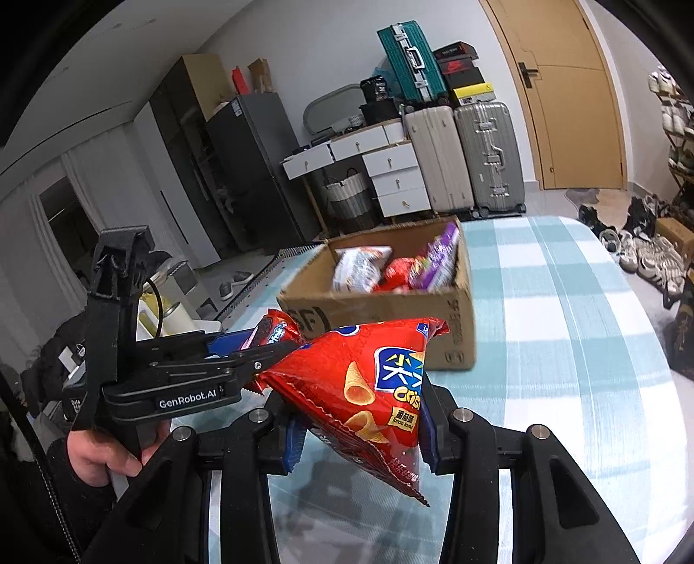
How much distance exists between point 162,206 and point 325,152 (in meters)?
2.593

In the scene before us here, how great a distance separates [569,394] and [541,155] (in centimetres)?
239.3

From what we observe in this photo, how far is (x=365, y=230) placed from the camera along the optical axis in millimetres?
2297

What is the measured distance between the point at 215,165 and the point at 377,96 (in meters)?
1.714

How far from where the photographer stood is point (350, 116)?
188.1 cm

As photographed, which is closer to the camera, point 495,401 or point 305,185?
point 495,401

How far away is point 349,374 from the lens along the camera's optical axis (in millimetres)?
89

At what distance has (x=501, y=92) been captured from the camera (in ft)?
4.780

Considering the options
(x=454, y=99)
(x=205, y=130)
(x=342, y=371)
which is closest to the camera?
(x=342, y=371)

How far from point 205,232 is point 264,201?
1.257 m

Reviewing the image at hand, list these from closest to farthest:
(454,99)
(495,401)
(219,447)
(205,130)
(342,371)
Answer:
(219,447)
(342,371)
(495,401)
(454,99)
(205,130)

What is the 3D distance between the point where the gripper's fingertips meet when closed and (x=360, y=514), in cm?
16.8

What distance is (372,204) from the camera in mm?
2237

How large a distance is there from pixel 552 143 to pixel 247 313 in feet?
8.282

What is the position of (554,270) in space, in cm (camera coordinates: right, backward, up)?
(31.7, -34.7, 4.8)

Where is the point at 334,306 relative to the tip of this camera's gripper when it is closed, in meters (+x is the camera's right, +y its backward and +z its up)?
(-0.028, -0.153, 0.029)

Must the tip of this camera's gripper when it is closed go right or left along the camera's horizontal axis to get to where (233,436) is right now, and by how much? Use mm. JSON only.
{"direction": "left", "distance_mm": 40}

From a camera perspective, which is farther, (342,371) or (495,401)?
(495,401)

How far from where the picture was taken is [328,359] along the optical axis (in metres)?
0.092

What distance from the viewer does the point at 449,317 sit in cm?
23.8

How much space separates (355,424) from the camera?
7.9 centimetres

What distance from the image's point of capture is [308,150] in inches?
73.90

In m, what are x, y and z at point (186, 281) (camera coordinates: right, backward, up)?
(-1.363, -1.774, 0.145)

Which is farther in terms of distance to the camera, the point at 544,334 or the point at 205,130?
the point at 205,130

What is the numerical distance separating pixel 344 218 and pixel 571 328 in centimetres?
218.2

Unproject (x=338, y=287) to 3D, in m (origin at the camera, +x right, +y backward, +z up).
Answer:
(-0.030, -0.379, 0.017)

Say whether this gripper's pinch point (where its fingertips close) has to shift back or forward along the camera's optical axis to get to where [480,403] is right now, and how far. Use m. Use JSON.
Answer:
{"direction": "forward", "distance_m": 0.109}
